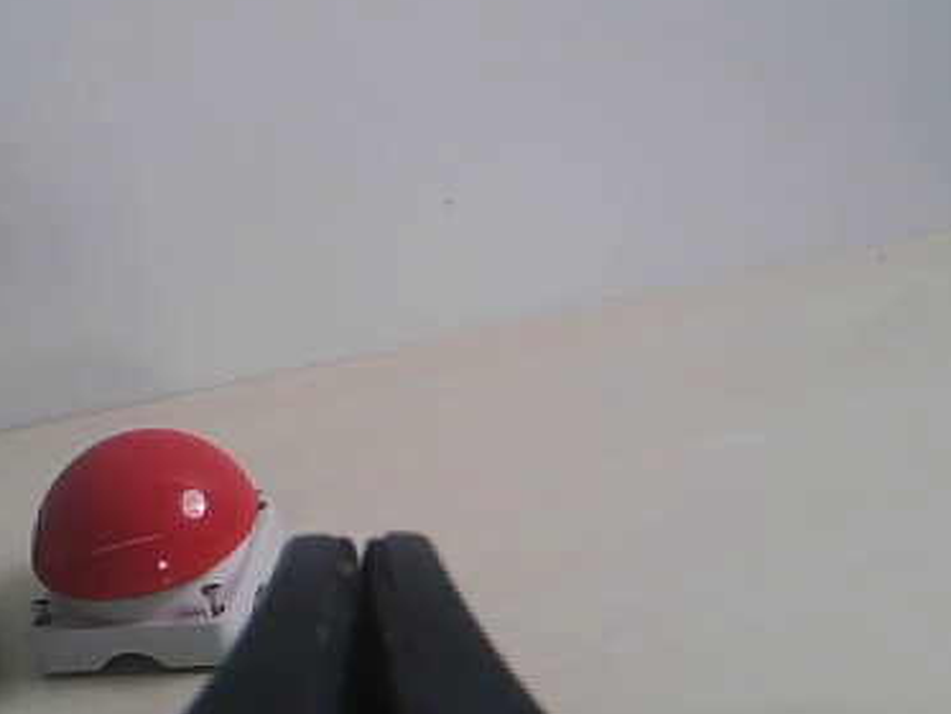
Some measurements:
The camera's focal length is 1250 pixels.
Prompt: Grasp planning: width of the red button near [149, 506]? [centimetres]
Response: 8.4 cm

